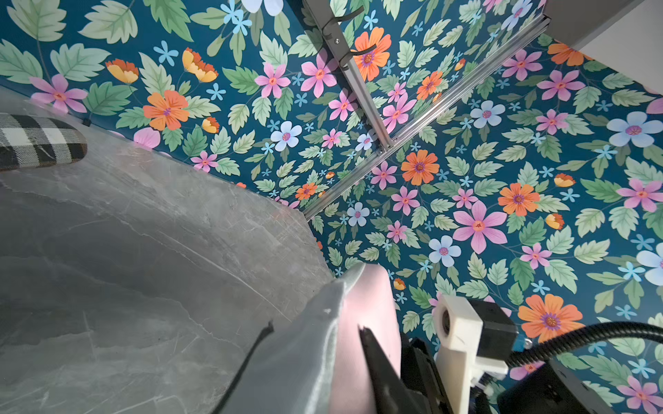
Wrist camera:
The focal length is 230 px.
How much further from the camera does the point at (299,217) appear to be than the point at (333,13) (millimetres)? No need to be exact. -> 459 millimetres
Which one is closer to the lens, the point at (243,210) or the point at (478,78), in this image? -> the point at (243,210)
Can you measure the point at (243,210) to the point at (478,78) (millimetres)? No need to be exact. -> 817 millimetres
